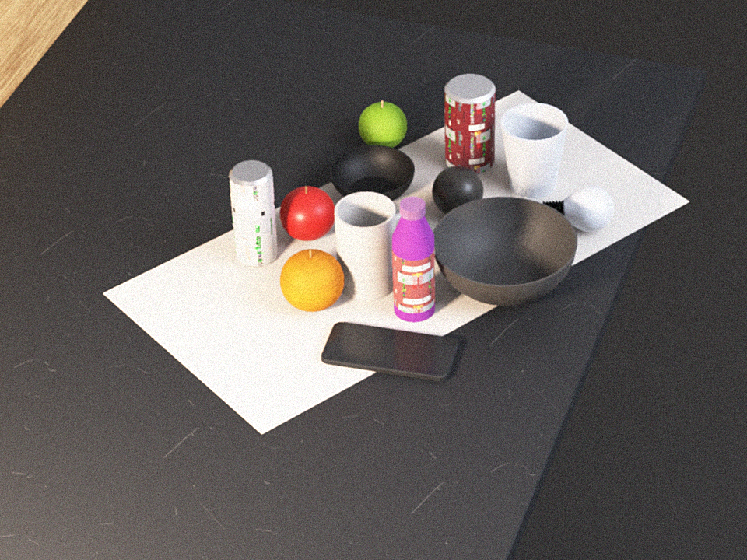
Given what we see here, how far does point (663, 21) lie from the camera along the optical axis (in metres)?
4.596

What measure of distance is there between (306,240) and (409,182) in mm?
160

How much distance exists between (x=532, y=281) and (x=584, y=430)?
978 mm

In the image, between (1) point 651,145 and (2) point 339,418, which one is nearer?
(2) point 339,418

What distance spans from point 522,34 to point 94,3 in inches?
55.19

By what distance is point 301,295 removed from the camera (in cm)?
275.6

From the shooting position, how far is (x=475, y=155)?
117.48 inches

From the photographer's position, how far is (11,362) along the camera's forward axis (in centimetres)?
274.0

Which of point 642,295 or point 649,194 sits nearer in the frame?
point 649,194

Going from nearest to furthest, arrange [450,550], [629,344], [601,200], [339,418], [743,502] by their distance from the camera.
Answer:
[450,550], [339,418], [601,200], [743,502], [629,344]

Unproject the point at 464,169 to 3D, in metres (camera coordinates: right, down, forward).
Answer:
(0.117, -0.141, 2.908)

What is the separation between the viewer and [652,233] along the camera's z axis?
4057mm

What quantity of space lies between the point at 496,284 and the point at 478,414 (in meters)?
0.234

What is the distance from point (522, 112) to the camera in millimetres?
2961

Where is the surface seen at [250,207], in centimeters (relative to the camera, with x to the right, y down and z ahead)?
(-15.2, -9.0, 280.5)

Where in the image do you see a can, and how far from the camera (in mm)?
(470,122), 2950 mm

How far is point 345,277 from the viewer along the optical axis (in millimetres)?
2803

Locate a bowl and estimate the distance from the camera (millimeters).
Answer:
(504, 249), 2868 millimeters

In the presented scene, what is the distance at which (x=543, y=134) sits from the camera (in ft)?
9.765
